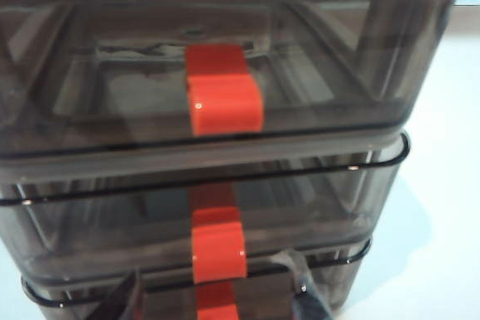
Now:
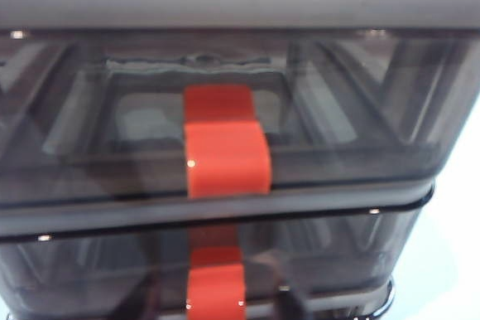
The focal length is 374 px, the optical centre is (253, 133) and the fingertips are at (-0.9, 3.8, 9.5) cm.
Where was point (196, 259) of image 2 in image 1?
[199, 212]
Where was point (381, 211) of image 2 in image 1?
[360, 168]
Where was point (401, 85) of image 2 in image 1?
[373, 46]
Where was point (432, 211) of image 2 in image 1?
[404, 184]
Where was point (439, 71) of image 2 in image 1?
[402, 32]
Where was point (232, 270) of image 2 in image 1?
[231, 221]
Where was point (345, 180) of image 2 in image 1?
[327, 128]
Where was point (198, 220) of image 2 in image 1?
[198, 171]
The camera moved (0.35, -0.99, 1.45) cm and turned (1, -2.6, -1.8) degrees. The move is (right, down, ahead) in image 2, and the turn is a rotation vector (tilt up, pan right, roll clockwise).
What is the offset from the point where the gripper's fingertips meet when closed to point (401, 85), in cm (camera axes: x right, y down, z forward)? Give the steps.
Match in image 1: (373, 46)
Lens distortion: small
Without the rotation = (373, 46) rotated by (-1, 2.6, 1.8) degrees = (394, 56)
Disparity in y = 56 - 85 = -29 px
Pixels from centre = 56 - 133 = -77 px
Depth = (focal length * move down - pixels from centre * move ahead) / disparity = (374 * (-0.99) - (-77) * 1.45) / (-29) = (-370.26 - (-111.65)) / (-29) = -258.61 / (-29) = 8.9 cm
Right of the camera = (x - centre x) * depth / focal length = (401 - 253) * 8.9 / 374 = 3.5 cm
Down from the camera = (y - centre y) * depth / focal length = (85 - 133) * 8.9 / 374 = -1.1 cm
Offset = (right, down, depth) - fingertips = (3.5, -1.1, 8.9) - (-0.9, 3.8, 9.5) = (4.4, -4.9, -0.6) cm
If I closed now, would that point be between the fingertips? no
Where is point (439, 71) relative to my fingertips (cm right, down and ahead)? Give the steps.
Match in image 1: (402, 32)
Lens distortion: small
Without the rotation = (402, 32) rotated by (-1, 2.6, 1.8) degrees = (424, 42)
Disparity in y = 42 - 71 = -29 px
Pixels from centre = 42 - 133 = -91 px
Depth = (focal length * move down - pixels from centre * move ahead) / disparity = (374 * (-0.99) - (-91) * 1.45) / (-29) = (-370.26 - (-131.95)) / (-29) = -238.31 / (-29) = 8.2 cm
Right of the camera = (x - centre x) * depth / focal length = (439 - 253) * 8.2 / 374 = 4.1 cm
Down from the camera = (y - centre y) * depth / focal length = (71 - 133) * 8.2 / 374 = -1.4 cm
Offset = (right, down, depth) - fingertips = (4.1, -1.4, 8.2) - (-0.9, 3.8, 9.5) = (5.0, -5.2, -1.3) cm
If I closed now, would that point be between the fingertips? no
